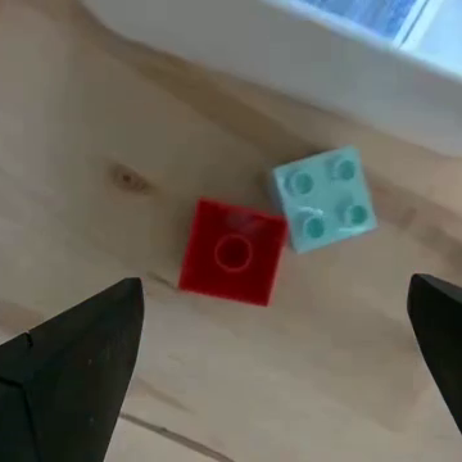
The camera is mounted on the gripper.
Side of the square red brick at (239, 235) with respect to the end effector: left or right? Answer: Left
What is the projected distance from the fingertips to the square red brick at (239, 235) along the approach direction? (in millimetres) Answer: 40 millimetres
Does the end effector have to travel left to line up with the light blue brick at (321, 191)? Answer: No
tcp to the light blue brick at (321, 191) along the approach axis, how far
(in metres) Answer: 0.05 metres
